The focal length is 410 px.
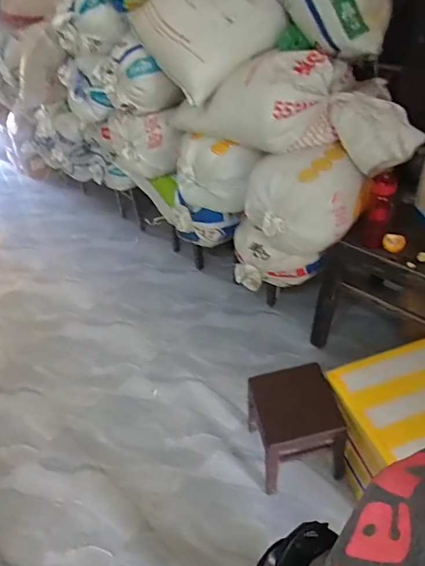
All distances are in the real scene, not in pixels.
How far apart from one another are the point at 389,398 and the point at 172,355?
0.930 meters

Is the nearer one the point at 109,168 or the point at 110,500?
the point at 110,500

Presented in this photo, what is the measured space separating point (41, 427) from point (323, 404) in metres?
1.132

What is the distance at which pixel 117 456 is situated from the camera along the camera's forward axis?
4.867 ft

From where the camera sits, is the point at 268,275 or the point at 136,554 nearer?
the point at 136,554

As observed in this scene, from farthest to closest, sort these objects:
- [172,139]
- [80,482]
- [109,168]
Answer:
1. [109,168]
2. [172,139]
3. [80,482]

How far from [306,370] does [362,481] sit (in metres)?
0.357

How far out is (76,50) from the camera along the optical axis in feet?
5.871

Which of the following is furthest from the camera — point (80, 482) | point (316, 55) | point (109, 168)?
point (109, 168)

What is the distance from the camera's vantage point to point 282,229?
1.336 meters

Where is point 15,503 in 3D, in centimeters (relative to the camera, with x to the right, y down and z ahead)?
(-67.0, 75.0, 138.3)

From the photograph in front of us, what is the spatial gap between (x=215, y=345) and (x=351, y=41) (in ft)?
4.029

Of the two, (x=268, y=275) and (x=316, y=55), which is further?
(x=268, y=275)

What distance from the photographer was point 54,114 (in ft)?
7.073

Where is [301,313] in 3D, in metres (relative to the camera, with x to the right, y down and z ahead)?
(0.422, 0.147, 1.932)

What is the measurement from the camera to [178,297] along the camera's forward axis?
2.100 m

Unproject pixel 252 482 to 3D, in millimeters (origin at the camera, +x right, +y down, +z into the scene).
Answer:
(135, 677, 1380)

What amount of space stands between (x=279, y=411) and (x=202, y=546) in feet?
1.651

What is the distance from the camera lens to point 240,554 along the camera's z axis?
1.236m

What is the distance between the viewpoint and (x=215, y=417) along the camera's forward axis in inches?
61.45

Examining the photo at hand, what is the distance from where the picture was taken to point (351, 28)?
4.022ft

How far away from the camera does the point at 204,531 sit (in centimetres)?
128.6

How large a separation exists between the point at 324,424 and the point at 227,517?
463 millimetres
